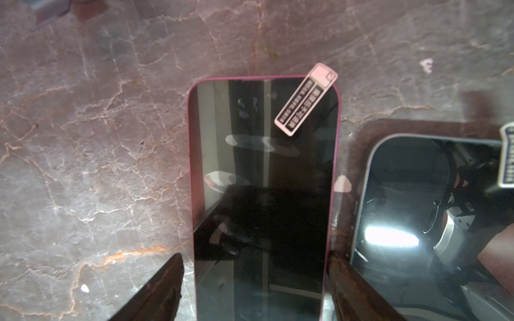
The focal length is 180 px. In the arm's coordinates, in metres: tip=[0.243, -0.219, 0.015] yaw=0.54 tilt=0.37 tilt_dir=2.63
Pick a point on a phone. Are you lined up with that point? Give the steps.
Phone: pixel (263, 173)
Where the gripper would land: (255, 256)
Error right in the picture ≈ 0.004 m
Error up in the picture ≈ 0.044 m
Picture right, in the arm's axes = (cos(yaw), sin(yaw)) = (cos(0.54), sin(0.54)) = (0.858, 0.514)
Picture up, in the arm's axes = (-sin(yaw), cos(yaw)) = (-0.514, 0.858)
Move = error right × picture right + error up × picture up = 0.004 × (0.858, 0.514) + 0.044 × (-0.514, 0.858) = (-0.019, 0.040) m
Goal = tip + move = (0.243, -0.219) + (-0.019, 0.040) = (0.224, -0.179) m
Length of the move = √((-0.019)² + 0.040²) = 0.044 m
Lined up (within 0.02 m)? 0.044 ≥ 0.02, so no
